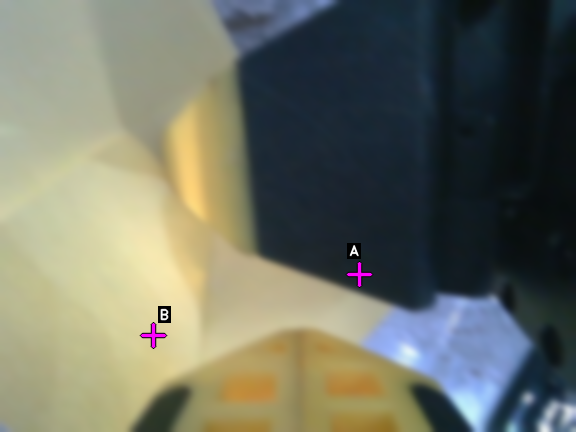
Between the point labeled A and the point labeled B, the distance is 6.6 cm.
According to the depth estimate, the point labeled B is 9.9 cm from the camera.
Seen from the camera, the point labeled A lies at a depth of 6.4 cm.
